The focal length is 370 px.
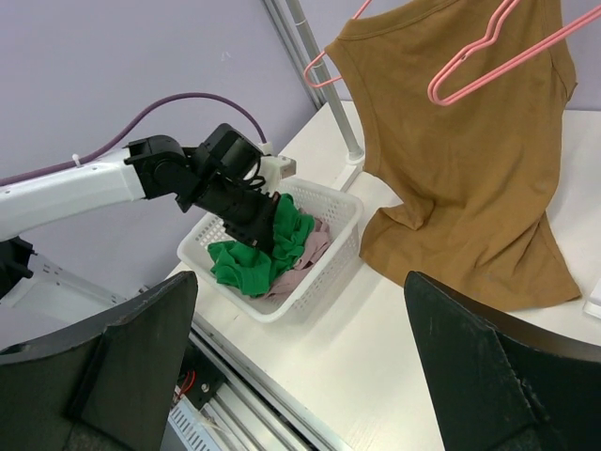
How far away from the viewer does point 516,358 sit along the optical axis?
0.238ft

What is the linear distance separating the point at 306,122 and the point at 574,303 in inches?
34.12

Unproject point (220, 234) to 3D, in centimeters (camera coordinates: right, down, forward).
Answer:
(-18.8, 1.1, 82.3)

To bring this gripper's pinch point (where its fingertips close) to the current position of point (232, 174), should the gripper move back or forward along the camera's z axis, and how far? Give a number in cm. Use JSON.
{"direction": "forward", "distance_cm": 34.7}

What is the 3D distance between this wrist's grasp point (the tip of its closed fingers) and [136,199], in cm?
38.2

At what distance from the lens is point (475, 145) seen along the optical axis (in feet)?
1.837

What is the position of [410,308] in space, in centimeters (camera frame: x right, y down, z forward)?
(4.1, 3.1, 14.2)

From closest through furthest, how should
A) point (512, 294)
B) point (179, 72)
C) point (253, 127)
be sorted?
point (512, 294) → point (179, 72) → point (253, 127)

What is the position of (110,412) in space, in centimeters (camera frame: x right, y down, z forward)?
(-4.4, 4.1, 8.2)

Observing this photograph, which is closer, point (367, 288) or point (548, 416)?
point (548, 416)

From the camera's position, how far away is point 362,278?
2.140 ft

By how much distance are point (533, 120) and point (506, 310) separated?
0.260 m

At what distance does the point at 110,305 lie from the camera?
549 millimetres

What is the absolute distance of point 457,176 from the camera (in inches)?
23.51

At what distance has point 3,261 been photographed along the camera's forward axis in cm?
43.6

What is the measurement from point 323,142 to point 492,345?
0.935 m

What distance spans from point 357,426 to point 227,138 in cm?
42.8

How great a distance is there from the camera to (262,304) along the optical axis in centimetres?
66.2

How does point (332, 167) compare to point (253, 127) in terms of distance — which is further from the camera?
point (253, 127)

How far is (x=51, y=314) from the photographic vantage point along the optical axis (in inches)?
19.83

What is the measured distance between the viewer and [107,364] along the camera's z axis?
8.1 centimetres

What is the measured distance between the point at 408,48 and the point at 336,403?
1.639ft

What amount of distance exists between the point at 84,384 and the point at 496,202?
0.610 meters

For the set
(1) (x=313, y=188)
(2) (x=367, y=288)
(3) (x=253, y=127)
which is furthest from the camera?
(3) (x=253, y=127)

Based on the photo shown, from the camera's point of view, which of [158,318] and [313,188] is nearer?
[158,318]

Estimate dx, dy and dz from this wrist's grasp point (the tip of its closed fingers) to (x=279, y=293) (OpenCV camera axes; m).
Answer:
(-0.044, 0.099, 0.532)

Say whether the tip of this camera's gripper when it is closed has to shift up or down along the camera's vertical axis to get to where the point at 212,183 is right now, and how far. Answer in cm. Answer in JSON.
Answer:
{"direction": "up", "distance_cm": 8.2}
